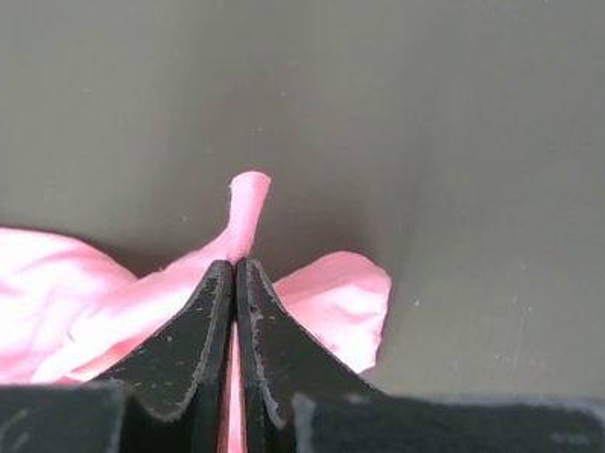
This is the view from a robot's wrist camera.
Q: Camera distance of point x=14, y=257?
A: Somewhere near 424 millimeters.
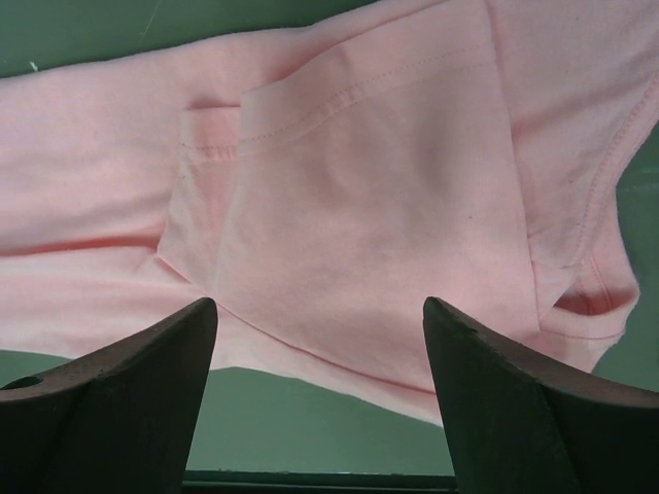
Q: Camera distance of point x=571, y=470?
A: Somewhere near 62 millimeters.
